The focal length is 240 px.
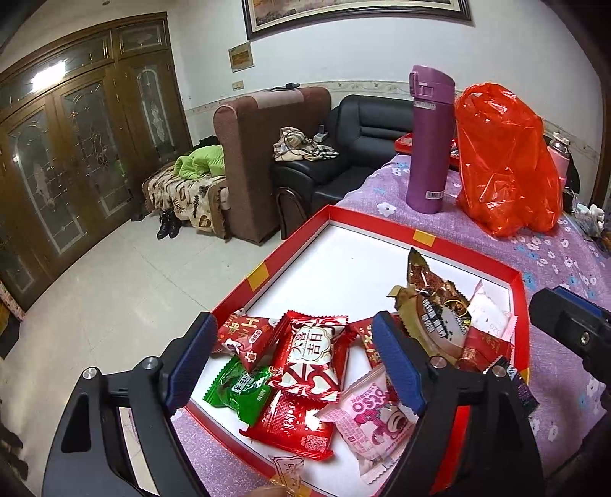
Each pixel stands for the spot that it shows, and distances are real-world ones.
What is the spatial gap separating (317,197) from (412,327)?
114.9cm

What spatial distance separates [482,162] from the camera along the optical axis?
0.941 feet

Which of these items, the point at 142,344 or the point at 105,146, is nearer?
the point at 142,344

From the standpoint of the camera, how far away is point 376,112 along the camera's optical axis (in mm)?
1293

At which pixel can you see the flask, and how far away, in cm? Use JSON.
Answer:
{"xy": [430, 142], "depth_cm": 26.3}

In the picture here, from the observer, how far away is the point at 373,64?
1249 millimetres

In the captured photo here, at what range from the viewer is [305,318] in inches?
7.00

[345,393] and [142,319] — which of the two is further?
[142,319]

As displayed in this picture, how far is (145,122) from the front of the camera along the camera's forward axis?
215.2 cm

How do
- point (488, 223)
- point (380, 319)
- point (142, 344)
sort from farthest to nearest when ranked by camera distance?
point (142, 344)
point (488, 223)
point (380, 319)

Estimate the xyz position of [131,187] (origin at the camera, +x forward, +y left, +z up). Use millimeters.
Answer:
(2300, 1980, 765)

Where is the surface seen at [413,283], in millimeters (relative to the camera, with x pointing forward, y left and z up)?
(172, -97, -27)

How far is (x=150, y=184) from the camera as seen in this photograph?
196.2 cm

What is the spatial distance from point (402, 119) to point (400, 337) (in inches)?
61.71

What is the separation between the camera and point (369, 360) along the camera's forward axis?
149 millimetres

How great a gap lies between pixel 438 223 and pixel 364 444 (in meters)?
0.31

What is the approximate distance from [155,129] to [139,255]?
173.1cm

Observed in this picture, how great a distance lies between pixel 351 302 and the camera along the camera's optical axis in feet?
0.68

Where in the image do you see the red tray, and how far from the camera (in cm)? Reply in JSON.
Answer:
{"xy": [267, 273], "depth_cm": 22.4}

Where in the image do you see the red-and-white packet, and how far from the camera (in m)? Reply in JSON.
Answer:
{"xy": [311, 354], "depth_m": 0.131}
